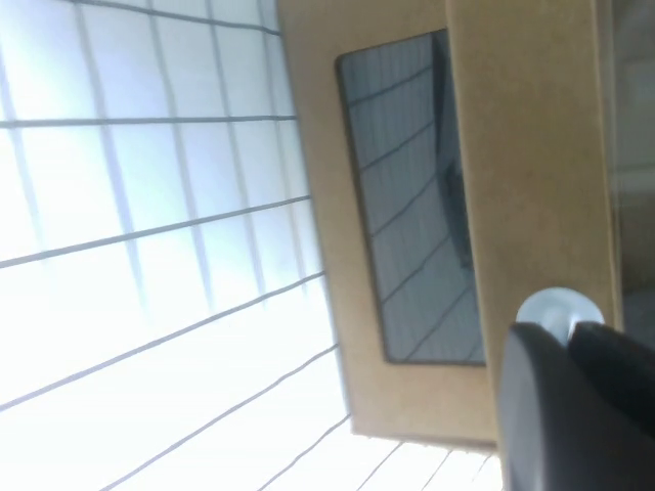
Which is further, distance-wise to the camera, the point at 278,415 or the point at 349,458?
the point at 349,458

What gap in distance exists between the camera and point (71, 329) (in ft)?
0.800

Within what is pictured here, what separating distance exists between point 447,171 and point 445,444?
0.526 feet

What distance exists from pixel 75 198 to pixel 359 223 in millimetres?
175

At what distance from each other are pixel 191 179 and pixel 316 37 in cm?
12.5

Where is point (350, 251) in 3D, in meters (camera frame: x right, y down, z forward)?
(0.019, -0.001, 0.381)

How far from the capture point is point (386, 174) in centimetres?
36.4

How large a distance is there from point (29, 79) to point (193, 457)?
179 millimetres

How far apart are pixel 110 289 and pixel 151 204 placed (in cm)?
4.6

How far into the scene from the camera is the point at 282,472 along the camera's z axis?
1.128ft

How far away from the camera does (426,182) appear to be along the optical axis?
35.5cm

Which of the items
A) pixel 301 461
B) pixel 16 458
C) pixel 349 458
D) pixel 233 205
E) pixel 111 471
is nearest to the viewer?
pixel 16 458

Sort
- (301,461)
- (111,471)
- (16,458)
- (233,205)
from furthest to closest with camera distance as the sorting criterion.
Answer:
1. (301,461)
2. (233,205)
3. (111,471)
4. (16,458)

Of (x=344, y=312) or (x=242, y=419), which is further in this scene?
(x=344, y=312)

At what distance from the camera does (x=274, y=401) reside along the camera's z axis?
343 mm

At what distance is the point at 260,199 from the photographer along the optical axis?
0.348 metres

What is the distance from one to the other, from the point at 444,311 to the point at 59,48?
23.8cm

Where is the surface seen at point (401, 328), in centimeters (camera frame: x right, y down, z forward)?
(5.0, 4.6, 37.2)

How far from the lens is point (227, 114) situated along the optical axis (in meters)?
0.332

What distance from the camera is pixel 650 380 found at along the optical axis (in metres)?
0.085

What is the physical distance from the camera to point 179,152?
30.0cm

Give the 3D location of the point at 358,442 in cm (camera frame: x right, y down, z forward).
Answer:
(2.6, 12.7, 41.2)

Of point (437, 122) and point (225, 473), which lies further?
point (437, 122)
